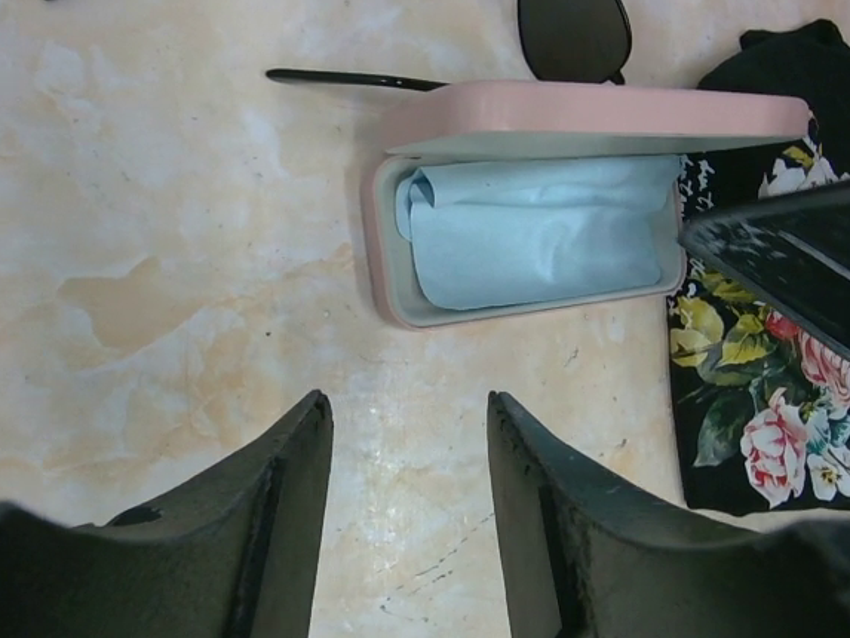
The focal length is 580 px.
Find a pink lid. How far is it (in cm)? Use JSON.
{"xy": [496, 117], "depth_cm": 16.2}
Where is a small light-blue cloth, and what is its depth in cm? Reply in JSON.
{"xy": [503, 232], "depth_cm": 25.0}
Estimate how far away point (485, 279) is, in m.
0.248
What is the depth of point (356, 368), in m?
0.228
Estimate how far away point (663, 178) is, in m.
0.274
